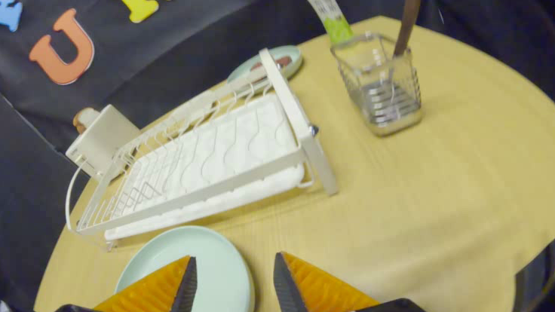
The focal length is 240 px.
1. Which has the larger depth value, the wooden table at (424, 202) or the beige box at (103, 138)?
the beige box
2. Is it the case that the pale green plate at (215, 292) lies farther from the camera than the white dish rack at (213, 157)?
nope
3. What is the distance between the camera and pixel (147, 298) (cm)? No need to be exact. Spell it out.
eight centimetres
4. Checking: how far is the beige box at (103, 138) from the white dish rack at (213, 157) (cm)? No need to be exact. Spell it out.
thirty-six centimetres
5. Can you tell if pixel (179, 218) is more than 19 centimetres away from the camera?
yep
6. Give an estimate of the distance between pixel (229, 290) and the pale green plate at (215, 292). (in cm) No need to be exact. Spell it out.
two centimetres
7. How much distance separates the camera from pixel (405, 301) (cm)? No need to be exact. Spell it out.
seven centimetres
